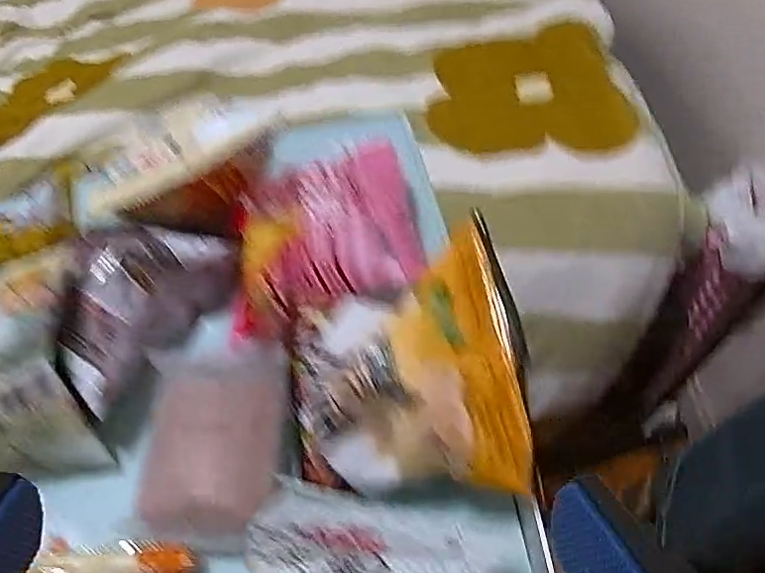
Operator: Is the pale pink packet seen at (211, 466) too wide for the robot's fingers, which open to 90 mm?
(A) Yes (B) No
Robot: (B) No
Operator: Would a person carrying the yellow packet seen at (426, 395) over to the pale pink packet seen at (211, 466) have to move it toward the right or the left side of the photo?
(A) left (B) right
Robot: (A) left
